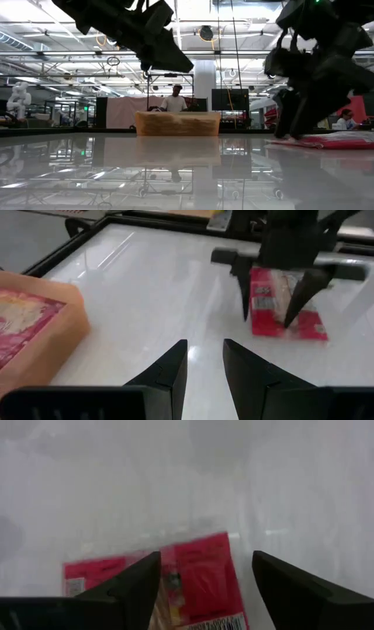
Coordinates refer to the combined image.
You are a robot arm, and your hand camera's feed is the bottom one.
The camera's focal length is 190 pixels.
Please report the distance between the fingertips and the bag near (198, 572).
0.4 inches.
